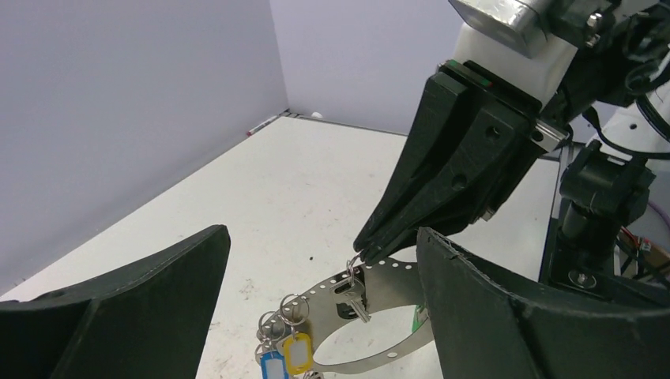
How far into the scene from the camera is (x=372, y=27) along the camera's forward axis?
796mm

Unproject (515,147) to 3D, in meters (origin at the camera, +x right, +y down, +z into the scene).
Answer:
(0.096, -0.024, 0.178)

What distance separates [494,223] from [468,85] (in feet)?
1.401

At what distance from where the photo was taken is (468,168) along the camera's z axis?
0.186m

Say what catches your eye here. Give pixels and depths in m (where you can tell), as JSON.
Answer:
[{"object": "keyring", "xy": [352, 273]}, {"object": "silver key", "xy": [352, 300], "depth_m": 0.242}, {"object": "yellow tag", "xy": [296, 352], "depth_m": 0.258}, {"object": "blue tag", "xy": [269, 368]}]

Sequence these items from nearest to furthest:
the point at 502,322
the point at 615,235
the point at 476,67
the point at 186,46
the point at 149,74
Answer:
the point at 502,322 < the point at 476,67 < the point at 615,235 < the point at 149,74 < the point at 186,46

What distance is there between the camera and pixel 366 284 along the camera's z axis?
0.235 m

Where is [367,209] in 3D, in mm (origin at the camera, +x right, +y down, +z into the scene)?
(62, 28, 615)

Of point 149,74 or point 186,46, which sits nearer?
point 149,74

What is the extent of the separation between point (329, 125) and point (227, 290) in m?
0.546

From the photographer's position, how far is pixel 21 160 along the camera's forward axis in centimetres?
54.8

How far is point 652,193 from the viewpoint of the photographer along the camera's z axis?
56.3cm

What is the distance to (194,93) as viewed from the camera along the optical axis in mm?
788

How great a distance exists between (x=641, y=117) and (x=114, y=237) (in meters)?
0.803

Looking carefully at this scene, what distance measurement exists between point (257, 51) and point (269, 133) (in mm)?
223

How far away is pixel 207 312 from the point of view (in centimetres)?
12.5

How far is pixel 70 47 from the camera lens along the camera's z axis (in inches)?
22.05

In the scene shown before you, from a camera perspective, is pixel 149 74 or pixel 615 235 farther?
pixel 149 74
